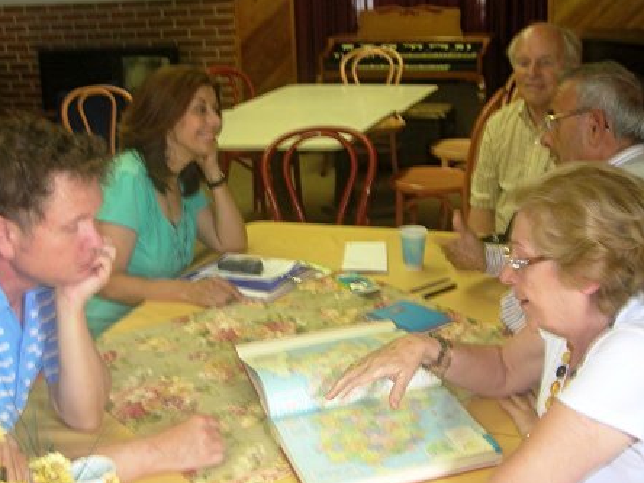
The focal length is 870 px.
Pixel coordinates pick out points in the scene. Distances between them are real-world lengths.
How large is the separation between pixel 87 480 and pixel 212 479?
0.20 meters

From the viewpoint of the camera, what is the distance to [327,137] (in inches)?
133

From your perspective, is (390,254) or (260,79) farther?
(260,79)

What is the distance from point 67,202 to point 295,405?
0.48 m

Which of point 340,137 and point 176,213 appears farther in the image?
point 340,137

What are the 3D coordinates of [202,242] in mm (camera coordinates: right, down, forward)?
(-339, 4, 2477)

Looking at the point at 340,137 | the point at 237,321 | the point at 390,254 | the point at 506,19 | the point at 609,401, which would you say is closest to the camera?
the point at 609,401

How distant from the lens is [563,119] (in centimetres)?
215

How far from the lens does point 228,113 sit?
435 centimetres

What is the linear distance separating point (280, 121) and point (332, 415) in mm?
2858

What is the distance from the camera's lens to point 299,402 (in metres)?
1.40

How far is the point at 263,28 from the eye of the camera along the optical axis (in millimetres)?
6792

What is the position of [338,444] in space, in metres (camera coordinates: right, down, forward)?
(0.03, 0.30, 1.30)

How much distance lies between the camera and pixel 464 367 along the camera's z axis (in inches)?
58.8

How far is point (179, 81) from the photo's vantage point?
7.68 feet

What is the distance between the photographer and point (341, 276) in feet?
6.78

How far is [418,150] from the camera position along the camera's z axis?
5.65m

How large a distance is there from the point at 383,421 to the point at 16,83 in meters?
6.88

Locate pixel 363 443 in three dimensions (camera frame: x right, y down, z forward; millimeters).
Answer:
(62, 303, 1305)

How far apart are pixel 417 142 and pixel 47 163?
4419mm

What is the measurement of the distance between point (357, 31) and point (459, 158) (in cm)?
238

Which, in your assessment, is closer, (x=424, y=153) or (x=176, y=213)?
(x=176, y=213)

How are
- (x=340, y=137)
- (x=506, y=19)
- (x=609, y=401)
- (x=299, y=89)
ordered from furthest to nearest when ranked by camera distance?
(x=506, y=19), (x=299, y=89), (x=340, y=137), (x=609, y=401)
